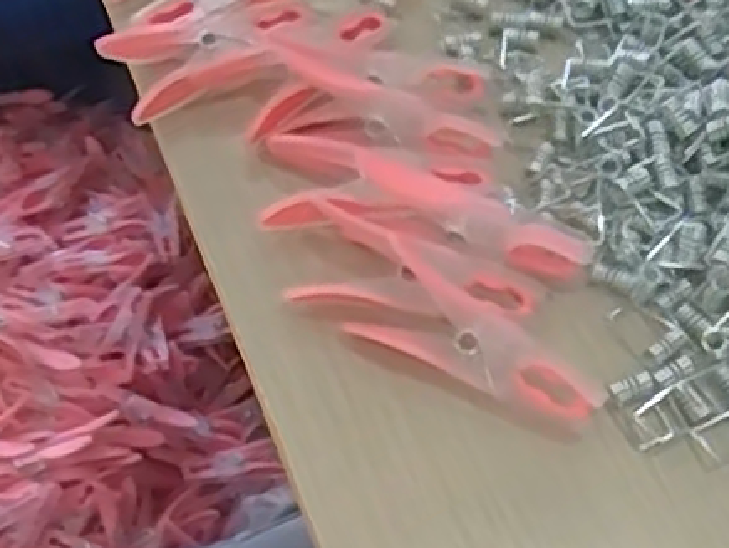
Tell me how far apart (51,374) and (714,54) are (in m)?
0.537

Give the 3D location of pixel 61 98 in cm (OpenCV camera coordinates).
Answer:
(-31.7, -18.2, 105.8)

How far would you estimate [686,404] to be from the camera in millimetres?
296

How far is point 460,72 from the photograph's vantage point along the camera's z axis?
14.01 inches

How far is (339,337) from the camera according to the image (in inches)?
12.33

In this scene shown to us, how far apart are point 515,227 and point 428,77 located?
0.070 metres

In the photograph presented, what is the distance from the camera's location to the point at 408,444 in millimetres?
299

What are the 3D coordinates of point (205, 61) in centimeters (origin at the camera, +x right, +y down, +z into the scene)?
(-5.6, -7.5, 35.8)

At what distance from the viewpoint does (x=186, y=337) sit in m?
0.798

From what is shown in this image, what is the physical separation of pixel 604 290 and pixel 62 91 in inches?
33.70

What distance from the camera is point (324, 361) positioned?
0.311 m

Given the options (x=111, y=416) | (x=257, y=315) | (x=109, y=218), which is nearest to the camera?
(x=257, y=315)

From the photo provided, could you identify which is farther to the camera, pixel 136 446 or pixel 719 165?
pixel 136 446

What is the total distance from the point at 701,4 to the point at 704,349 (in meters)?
0.138

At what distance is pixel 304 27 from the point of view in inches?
14.55

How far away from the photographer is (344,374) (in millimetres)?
309

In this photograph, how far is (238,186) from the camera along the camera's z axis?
1.129 ft

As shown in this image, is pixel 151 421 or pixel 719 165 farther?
pixel 151 421

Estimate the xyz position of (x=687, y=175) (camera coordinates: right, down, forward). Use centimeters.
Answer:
(10.9, -3.3, 33.6)

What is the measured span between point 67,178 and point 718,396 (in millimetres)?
701

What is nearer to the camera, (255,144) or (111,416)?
(255,144)

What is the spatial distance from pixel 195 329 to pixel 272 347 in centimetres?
50.7

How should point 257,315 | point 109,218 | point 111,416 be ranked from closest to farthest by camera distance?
1. point 257,315
2. point 111,416
3. point 109,218
